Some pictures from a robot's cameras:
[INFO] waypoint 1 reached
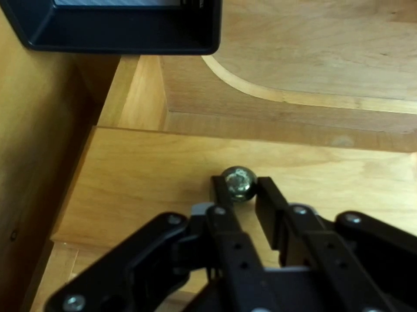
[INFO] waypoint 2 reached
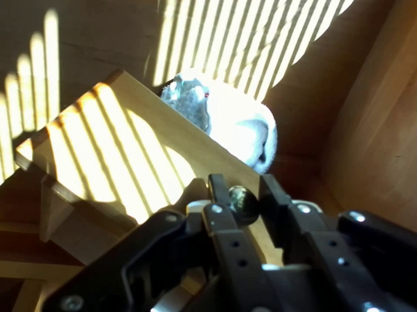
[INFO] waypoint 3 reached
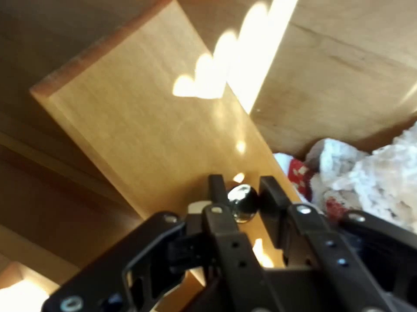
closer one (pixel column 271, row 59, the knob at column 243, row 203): the knob at column 243, row 203
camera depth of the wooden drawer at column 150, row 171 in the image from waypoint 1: 18.8 centimeters
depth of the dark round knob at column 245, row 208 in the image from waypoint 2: 16.0 centimeters
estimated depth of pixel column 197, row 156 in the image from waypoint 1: 19.4 centimeters
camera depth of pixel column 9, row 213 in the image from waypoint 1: 27.5 centimeters
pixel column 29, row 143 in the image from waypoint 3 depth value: 43.1 centimeters
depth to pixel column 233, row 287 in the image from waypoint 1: 7.9 centimeters
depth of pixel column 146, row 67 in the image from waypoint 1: 29.7 centimeters
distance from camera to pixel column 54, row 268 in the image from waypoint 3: 23.8 centimeters
